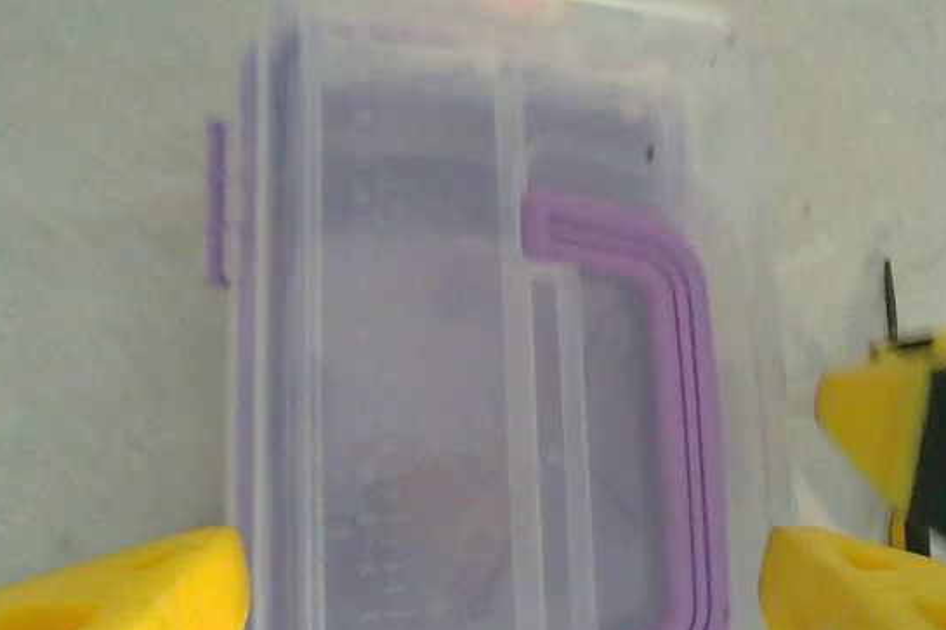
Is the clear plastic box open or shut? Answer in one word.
Shut
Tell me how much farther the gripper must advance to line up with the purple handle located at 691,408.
8.7 centimetres.
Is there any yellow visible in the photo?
Yes, there is.
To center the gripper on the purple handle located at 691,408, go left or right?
Right.
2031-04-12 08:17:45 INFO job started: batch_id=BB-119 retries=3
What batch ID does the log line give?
The log line gives the batch ID as BB-119.
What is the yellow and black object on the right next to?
It is next to the clear plastic box.
